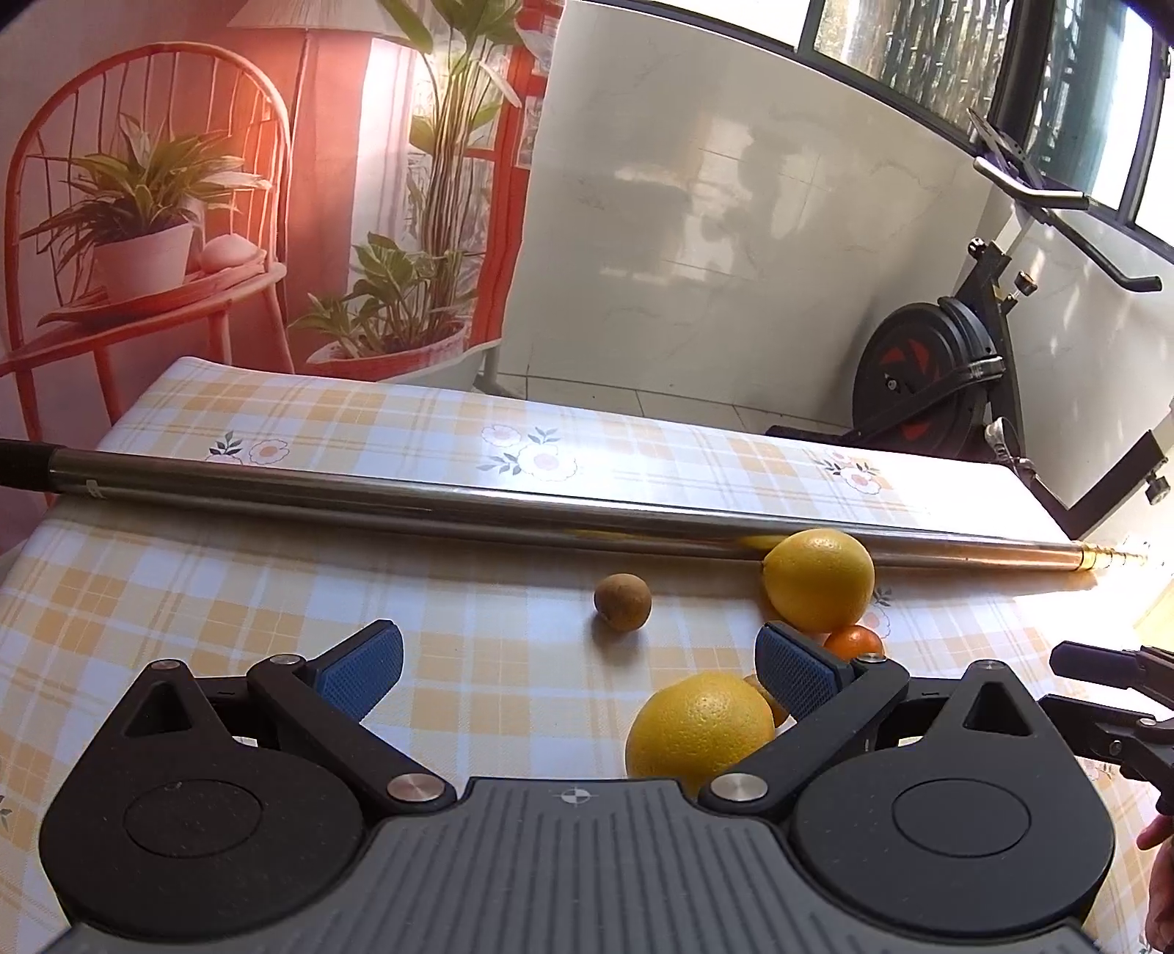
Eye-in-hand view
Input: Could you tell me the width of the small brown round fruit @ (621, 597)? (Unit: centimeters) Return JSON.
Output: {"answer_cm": 2.8}
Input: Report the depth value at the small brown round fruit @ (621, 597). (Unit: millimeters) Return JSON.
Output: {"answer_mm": 252}
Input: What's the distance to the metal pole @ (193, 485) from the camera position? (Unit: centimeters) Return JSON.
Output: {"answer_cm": 24.6}
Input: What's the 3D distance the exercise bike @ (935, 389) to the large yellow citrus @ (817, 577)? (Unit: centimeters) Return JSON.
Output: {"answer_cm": 108.5}
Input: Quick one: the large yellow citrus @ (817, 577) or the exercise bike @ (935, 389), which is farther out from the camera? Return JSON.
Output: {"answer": "exercise bike"}
